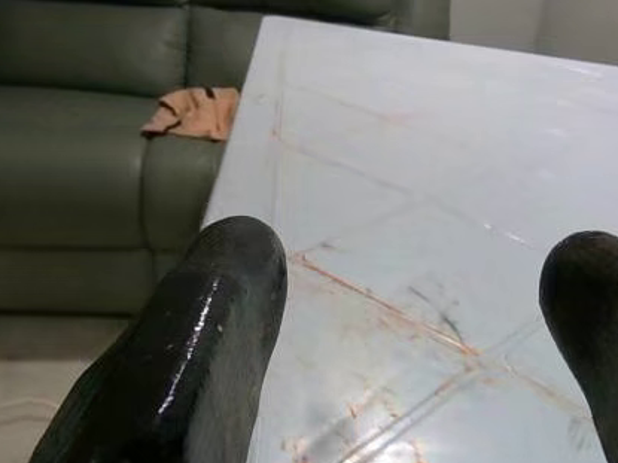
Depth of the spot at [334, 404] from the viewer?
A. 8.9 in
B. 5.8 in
A

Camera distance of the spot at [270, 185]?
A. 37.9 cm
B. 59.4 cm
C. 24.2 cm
A

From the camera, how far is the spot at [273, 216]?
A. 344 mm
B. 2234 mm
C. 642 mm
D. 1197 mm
A

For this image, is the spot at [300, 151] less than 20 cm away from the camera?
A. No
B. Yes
A

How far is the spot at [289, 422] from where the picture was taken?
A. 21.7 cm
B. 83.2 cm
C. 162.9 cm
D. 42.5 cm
A

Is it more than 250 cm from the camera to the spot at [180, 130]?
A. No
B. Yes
A

